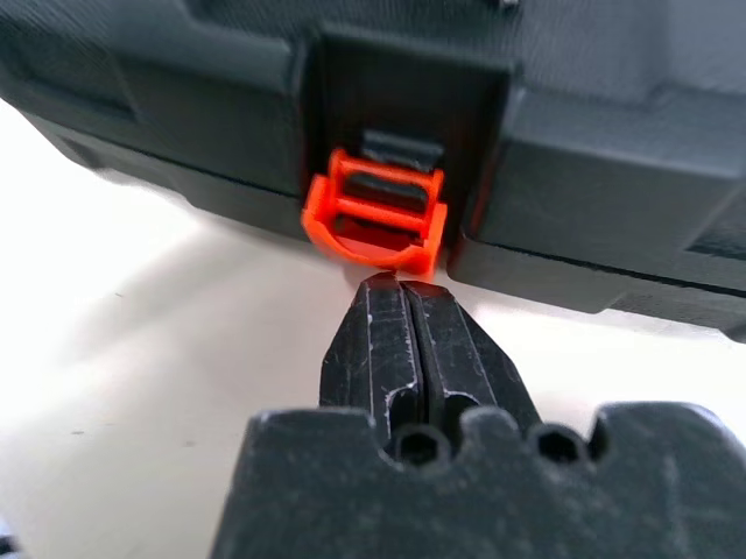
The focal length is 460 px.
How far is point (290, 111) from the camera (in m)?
0.074
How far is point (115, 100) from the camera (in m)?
0.089
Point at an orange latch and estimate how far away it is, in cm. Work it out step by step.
Pixel: (377, 232)
Endpoints: (308, 197), (443, 226)
Apparent size = sqrt((443 - 308)^2 + (226 - 197)^2) = 138 px
Real size: about 2.5 cm
Depth = focal length * real size / apparent size = 460 * 2.5 / 138 = 8.3 cm
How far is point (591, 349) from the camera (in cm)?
10.8
